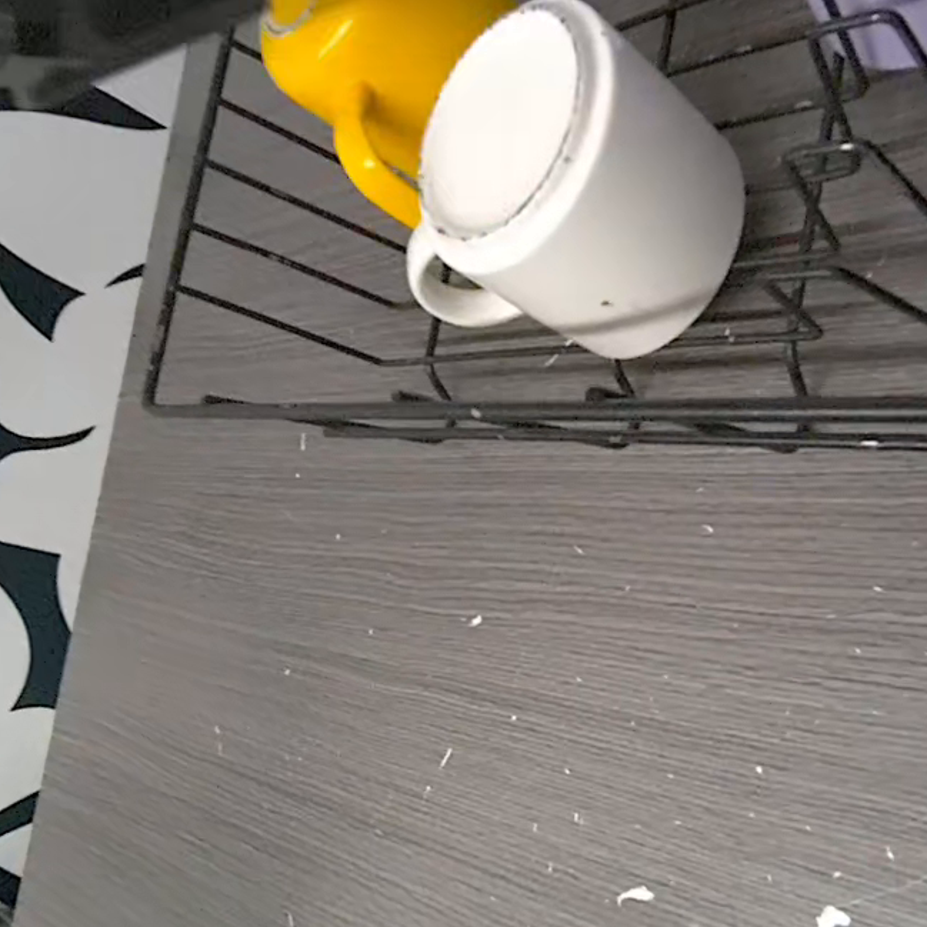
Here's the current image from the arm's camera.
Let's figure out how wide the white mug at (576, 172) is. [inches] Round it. about 4 inches
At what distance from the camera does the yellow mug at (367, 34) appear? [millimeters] about 340 millimeters
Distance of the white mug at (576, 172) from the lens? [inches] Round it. about 11 inches
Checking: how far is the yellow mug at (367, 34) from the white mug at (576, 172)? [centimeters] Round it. about 12 centimeters
